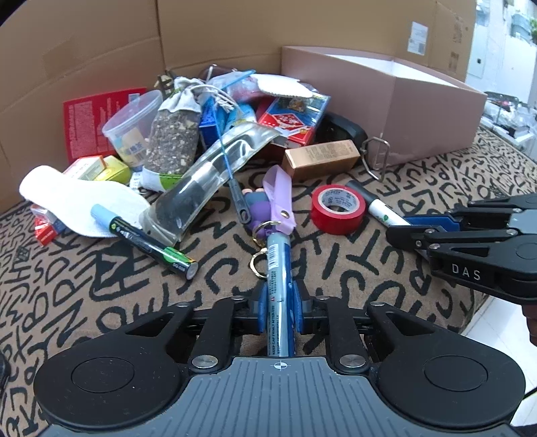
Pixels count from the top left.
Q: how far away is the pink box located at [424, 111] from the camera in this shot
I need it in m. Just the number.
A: 0.248
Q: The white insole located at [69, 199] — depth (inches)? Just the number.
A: 8.4
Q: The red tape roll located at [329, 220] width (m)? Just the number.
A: 0.046
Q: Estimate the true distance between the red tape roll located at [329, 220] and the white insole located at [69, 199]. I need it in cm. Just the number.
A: 28.3
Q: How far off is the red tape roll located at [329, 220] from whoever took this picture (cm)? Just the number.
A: 20.1
